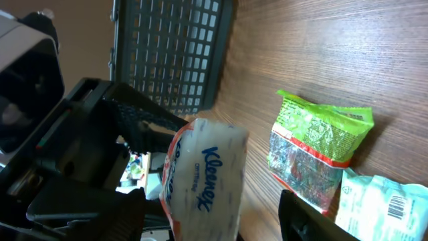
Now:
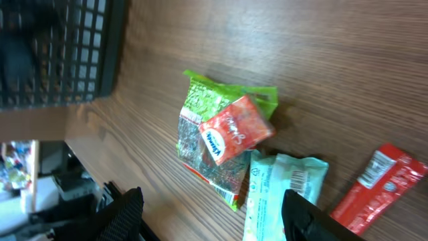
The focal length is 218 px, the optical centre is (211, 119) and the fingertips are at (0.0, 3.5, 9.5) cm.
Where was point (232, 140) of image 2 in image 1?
[321, 156]
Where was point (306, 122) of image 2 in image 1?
[411, 144]
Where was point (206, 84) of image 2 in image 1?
[298, 103]
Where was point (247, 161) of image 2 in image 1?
[337, 178]
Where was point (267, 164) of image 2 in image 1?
[361, 184]
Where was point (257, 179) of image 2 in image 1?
[349, 198]
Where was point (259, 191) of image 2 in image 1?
[350, 210]
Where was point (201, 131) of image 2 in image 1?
[291, 146]
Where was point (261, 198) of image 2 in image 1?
[352, 217]
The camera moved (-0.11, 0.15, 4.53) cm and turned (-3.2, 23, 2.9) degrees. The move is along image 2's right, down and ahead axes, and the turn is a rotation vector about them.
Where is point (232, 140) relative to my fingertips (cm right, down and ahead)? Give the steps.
Same point in image 1: (321, 156)
Lens distortion: small
With the camera's turn undone = (321, 156) rotated by (3.2, -23, -2.9) degrees = (226, 137)
Disparity in x = 226 − 232 = -6 px, too small to triangulate
Depth ≈ 23.7 cm
Right of the camera = (x − centre x) × depth ÷ focal length = (232 − 211) × 23.7 ÷ 218 = 2.3 cm
Down from the camera = (y − centre y) × depth ÷ focal length = (140 − 119) × 23.7 ÷ 218 = 2.3 cm
Offset = (right, down, depth) − fingertips = (2.3, 2.3, 23.7) − (0.0, 3.5, 9.5) = (2.3, -1.2, 14.2) cm
Between the fingers? no
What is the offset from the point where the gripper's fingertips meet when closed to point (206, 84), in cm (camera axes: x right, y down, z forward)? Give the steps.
Same point in image 1: (298, 103)
Lens distortion: small
With the camera's turn undone = (298, 103) rotated by (3.2, -23, -2.9) degrees = (205, 90)
Disparity in y = 90 − 84 = 6 px, too small to triangulate
Depth ≈ 30.1 cm
Right of the camera = (x − centre x) × depth ÷ focal length = (206 − 211) × 30.1 ÷ 218 = -0.7 cm
Down from the camera = (y − centre y) × depth ÷ focal length = (84 − 119) × 30.1 ÷ 218 = -4.8 cm
Offset = (right, down, depth) − fingertips = (-0.7, -4.8, 30.1) − (0.0, 3.5, 9.5) = (-0.7, -8.3, 20.6) cm
Between the fingers? no
